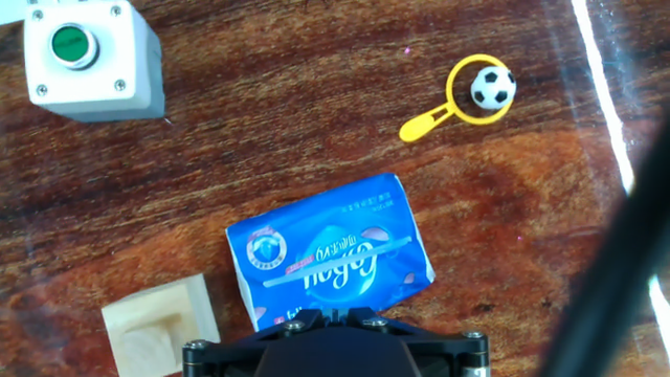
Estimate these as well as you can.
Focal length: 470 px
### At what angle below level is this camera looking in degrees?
86°.

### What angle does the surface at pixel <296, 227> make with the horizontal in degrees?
16°.

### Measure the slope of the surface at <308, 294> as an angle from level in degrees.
4°.

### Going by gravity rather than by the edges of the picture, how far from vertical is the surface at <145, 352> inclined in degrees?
79°.

